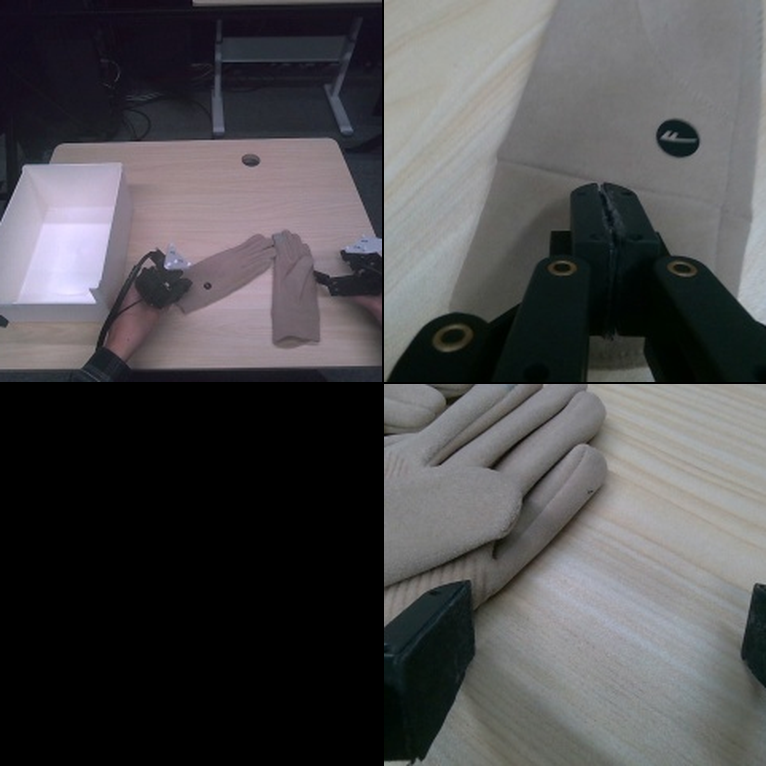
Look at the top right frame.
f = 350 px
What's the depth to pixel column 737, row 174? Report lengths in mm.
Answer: about 133 mm
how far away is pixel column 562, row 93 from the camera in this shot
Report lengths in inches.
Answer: about 5.5 in
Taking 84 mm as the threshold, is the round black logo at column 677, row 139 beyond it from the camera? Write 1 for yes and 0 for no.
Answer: 1
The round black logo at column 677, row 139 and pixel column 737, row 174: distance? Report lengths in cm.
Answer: about 3.1 cm
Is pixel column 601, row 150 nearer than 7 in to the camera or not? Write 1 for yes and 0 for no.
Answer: 1
